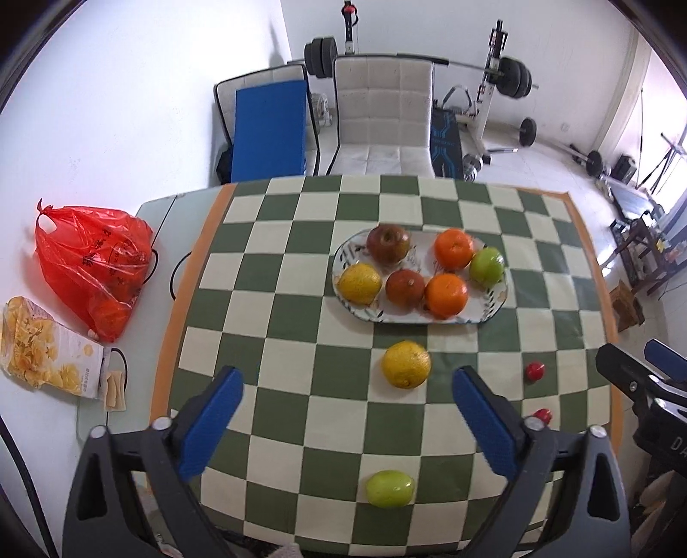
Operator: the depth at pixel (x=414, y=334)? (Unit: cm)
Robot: 35.8
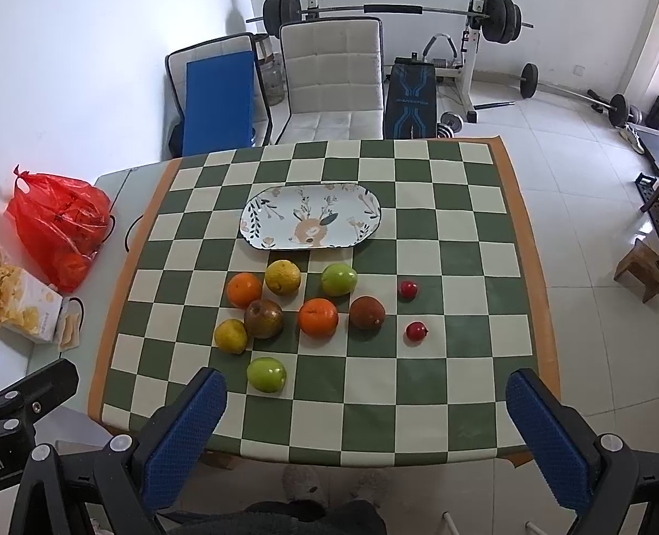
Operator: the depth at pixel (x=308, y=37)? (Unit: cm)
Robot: 105.1
